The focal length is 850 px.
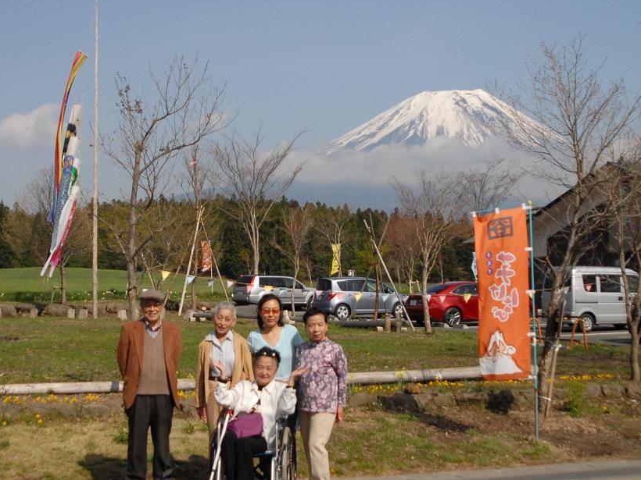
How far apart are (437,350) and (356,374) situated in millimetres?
4839

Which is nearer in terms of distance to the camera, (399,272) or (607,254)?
(607,254)

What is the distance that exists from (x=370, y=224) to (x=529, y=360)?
64.0 ft

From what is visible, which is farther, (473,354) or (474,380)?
(473,354)

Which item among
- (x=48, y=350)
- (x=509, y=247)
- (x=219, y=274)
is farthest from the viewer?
(x=219, y=274)

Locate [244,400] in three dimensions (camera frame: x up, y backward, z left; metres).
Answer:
(-1.29, -6.78, 0.61)

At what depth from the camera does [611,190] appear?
12038mm

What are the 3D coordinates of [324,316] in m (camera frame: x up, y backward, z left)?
(-0.66, -7.32, -0.04)

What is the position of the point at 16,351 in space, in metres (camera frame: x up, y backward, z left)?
(-1.82, -13.72, 4.95)

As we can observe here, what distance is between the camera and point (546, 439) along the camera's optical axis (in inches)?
368

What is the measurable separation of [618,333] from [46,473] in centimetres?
1935

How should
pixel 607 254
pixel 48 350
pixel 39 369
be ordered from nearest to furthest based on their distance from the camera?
pixel 39 369
pixel 48 350
pixel 607 254

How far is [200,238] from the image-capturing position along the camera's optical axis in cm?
2862

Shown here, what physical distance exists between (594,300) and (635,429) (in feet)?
50.4

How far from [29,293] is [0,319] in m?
19.0

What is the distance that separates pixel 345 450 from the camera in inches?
333

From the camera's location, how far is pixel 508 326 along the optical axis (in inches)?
353

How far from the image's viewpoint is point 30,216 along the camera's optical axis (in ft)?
150

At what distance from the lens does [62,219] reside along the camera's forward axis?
21.0m

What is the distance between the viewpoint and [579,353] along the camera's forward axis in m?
16.3

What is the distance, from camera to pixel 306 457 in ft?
26.6

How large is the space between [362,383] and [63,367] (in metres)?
4.25
